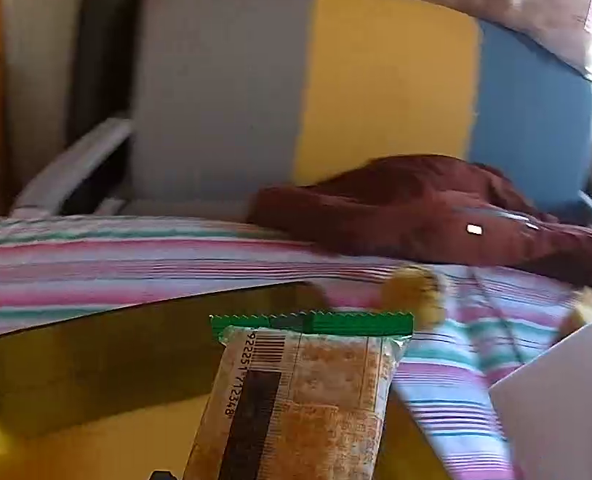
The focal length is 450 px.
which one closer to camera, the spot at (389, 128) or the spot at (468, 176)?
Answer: the spot at (468, 176)
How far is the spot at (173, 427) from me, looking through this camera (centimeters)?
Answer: 26.0 cm
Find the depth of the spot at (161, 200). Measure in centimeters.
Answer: 100.9 cm
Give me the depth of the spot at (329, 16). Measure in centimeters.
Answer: 90.9 cm
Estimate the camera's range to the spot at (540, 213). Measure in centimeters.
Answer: 66.5 cm
